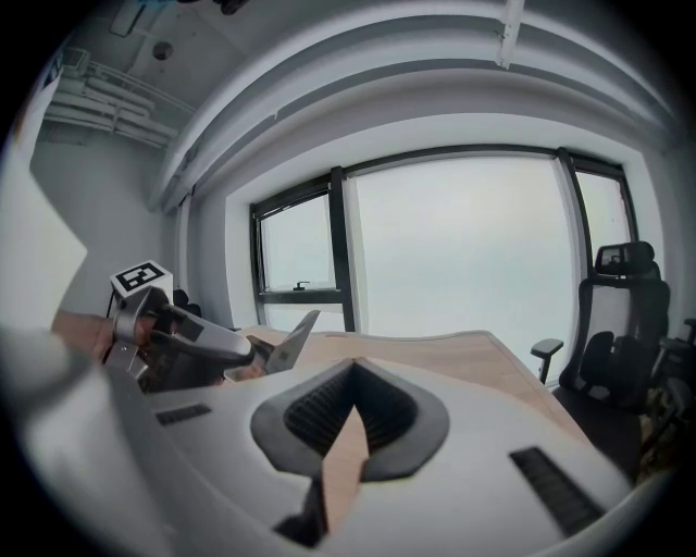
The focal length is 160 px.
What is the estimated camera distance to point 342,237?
3.415ft

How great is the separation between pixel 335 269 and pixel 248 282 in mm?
835

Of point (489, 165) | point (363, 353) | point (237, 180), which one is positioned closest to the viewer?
point (363, 353)

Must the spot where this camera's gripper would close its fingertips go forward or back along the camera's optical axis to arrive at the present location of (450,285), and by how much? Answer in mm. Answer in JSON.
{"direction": "forward", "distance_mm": 809}

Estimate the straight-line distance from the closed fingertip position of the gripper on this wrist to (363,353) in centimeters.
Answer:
52.4

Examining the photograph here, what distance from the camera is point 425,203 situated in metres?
0.94

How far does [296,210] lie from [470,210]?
125.3 centimetres

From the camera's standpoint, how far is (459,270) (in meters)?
0.89

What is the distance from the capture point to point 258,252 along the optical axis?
136.0 centimetres

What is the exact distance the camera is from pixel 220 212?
1150 millimetres

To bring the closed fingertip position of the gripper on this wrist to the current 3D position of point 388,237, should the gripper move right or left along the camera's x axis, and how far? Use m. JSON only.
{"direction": "right", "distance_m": 0.247}

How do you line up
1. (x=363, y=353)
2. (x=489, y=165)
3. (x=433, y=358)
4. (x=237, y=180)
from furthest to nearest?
(x=237, y=180) > (x=489, y=165) > (x=363, y=353) > (x=433, y=358)

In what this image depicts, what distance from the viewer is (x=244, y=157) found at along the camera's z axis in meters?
0.99

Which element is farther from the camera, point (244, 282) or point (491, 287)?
point (244, 282)

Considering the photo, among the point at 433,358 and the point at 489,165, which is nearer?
the point at 433,358

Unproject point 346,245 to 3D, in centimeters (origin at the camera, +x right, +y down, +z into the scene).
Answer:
(-3.4, -19.8, 103.2)

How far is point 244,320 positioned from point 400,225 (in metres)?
1.42

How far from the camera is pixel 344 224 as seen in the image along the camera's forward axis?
1030 mm

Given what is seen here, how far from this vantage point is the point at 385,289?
3.485 feet

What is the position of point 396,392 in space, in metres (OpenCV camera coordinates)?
(0.022, 0.056, 0.069)

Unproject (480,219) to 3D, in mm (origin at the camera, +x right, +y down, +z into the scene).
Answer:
(784, -350, 825)

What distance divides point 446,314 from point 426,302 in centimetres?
14.7

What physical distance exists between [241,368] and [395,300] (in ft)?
3.24

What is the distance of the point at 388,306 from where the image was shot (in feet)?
3.48

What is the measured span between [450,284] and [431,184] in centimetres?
64.7

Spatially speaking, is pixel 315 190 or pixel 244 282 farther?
pixel 244 282

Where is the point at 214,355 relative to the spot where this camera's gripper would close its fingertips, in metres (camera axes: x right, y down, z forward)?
(-0.122, 0.021, 0.013)
